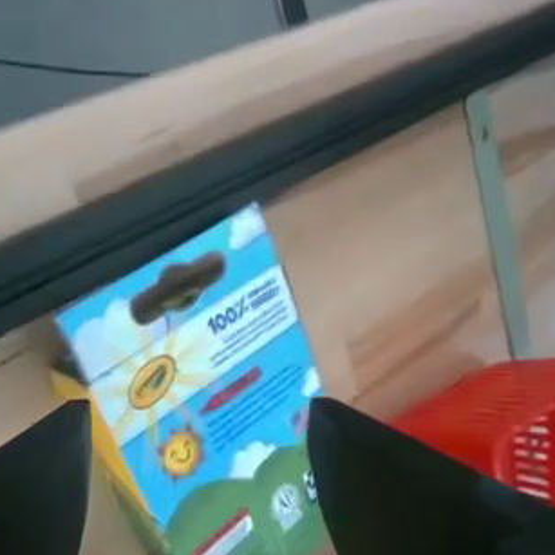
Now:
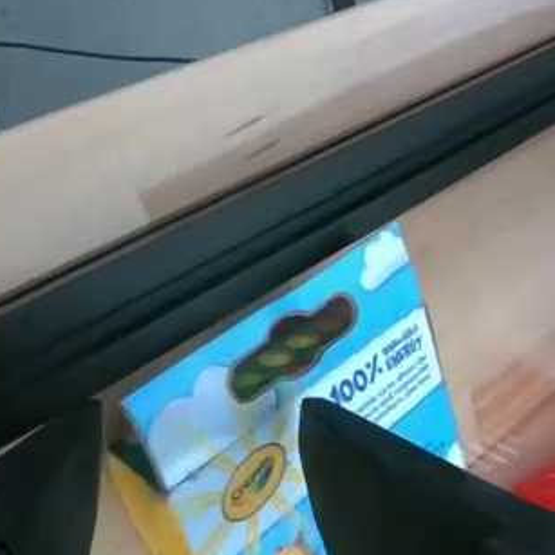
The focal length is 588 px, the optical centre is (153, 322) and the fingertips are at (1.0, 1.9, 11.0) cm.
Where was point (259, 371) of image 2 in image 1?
[153, 303]
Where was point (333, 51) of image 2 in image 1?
[226, 80]
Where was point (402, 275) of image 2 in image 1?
[261, 241]
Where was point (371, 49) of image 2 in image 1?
[255, 79]
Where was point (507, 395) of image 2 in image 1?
[380, 347]
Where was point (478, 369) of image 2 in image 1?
[352, 325]
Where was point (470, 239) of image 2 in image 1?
[339, 223]
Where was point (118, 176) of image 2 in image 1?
[57, 173]
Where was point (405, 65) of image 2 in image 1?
[281, 90]
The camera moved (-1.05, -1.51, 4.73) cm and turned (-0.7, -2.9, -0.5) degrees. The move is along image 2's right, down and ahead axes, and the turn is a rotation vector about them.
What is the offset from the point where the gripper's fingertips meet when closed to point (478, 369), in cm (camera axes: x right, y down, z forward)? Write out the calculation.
Match in image 1: (352, 325)
Lens distortion: small
Without the rotation = (352, 325) rotated by (0.7, 2.9, 0.5) degrees = (386, 320)
Shift in x = 386 - 478 = -92 px
Pixels from centre = 386 - 153 = 233 px
Depth = (focal length * move right - pixels from centre * move ahead) / shift = (588 * (-1.05) - 233 * 4.73) / (-92) = (-617.4 - 1102.09) / (-92) = -1719.49 / (-92) = 18.7 cm
Right of the camera = (x - centre x) * depth / focal length = (478 - 153) * 18.7 / 588 = 10.3 cm
Down from the camera = (y - centre y) * depth / focal length = (369 - 322) * 18.7 / 588 = 1.5 cm
From the fingertips = (right, down, depth) - fingertips = (10.3, 1.5, 18.7) - (1.0, 1.9, 11.0) = (9.3, -0.4, 7.7) cm
Would closing now pinch that exact spot? no
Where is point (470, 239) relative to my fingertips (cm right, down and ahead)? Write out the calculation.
Match in image 1: (339, 223)
Lens distortion: small
Without the rotation = (339, 223) rotated by (0.7, 2.9, 0.5) degrees = (374, 216)
Shift in x = 374 - 470 = -96 px
Pixels from centre = 374 - 153 = 221 px
Depth = (focal length * move right - pixels from centre * move ahead) / shift = (588 * (-1.05) - 221 * 4.73) / (-96) = (-617.4 - 1045.33) / (-96) = -1662.73 / (-96) = 17.3 cm
Right of the camera = (x - centre x) * depth / focal length = (470 - 153) * 17.3 / 588 = 9.3 cm
Down from the camera = (y - centre y) * depth / focal length = (239 - 322) * 17.3 / 588 = -2.4 cm
From the fingertips = (right, down, depth) - fingertips = (9.3, -2.4, 17.3) - (1.0, 1.9, 11.0) = (8.3, -4.3, 6.3) cm
Would closing now pinch that exact spot? no
